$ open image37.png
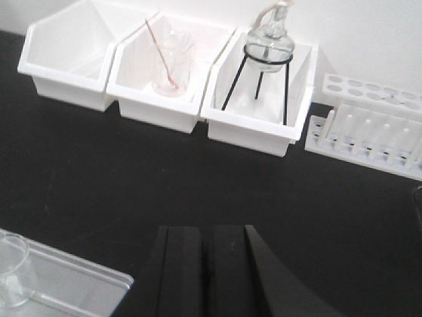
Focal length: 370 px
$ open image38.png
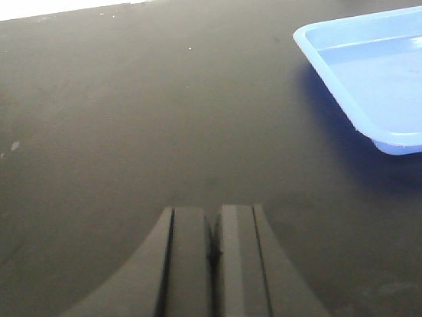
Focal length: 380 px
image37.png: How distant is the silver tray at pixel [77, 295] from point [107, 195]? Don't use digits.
fifteen centimetres
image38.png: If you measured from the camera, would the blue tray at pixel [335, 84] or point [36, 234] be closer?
point [36, 234]
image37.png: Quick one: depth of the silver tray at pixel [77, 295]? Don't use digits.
thirty-eight centimetres
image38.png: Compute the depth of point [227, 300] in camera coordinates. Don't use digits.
eight centimetres
